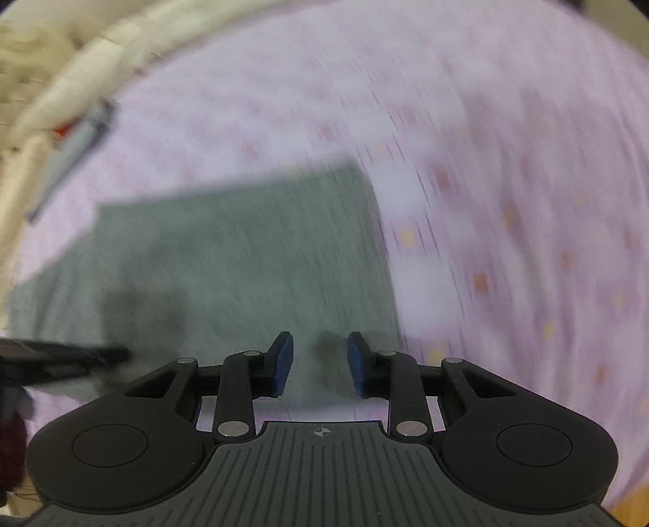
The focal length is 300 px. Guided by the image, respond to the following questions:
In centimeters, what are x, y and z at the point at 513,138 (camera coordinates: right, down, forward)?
(17.4, -12.2, 21.1)

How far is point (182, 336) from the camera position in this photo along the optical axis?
21.1cm

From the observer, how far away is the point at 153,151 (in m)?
0.342

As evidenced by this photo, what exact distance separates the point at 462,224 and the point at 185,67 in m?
0.602

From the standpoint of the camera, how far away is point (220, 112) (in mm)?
330

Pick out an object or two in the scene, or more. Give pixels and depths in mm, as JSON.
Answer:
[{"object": "pants", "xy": [243, 260], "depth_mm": 221}, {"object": "sheet", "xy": [507, 161], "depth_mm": 199}]

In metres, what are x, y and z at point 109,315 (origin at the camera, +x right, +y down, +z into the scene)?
(-0.209, 0.041, 0.240)

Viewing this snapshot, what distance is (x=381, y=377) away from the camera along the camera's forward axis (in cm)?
8.7

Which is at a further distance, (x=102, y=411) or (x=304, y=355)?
(x=304, y=355)

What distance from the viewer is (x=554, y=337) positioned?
5.62 inches

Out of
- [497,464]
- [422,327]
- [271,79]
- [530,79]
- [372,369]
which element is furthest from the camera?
[271,79]

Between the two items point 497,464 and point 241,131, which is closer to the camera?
point 497,464

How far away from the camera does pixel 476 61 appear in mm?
267

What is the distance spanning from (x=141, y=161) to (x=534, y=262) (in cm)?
45.6

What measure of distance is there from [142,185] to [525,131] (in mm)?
429

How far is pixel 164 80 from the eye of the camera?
0.467m

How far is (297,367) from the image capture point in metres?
0.181

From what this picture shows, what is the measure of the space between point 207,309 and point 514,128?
31.4 centimetres
